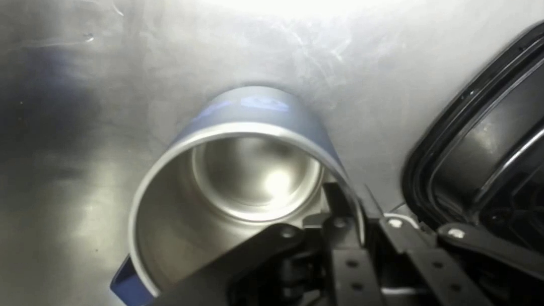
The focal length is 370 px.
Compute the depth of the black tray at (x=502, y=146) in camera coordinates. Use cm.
19.6 cm

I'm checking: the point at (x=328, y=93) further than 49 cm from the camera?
no

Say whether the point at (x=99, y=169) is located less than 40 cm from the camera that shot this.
yes

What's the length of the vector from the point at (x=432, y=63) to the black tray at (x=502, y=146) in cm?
6.0 cm

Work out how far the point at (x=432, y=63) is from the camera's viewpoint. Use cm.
21.0 cm

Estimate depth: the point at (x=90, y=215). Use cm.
23.9 cm

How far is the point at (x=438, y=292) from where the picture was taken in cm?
8.5 cm

